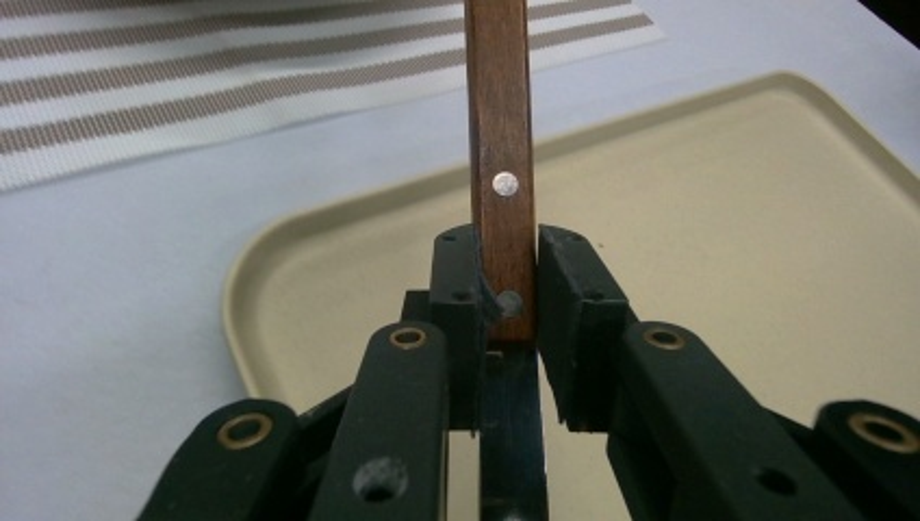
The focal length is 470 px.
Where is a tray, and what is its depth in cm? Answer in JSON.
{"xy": [738, 200], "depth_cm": 24.7}
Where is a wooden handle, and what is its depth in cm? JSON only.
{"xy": [506, 270], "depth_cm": 10.3}
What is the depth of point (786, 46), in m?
0.360
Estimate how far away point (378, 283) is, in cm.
16.6
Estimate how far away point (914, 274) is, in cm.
25.7
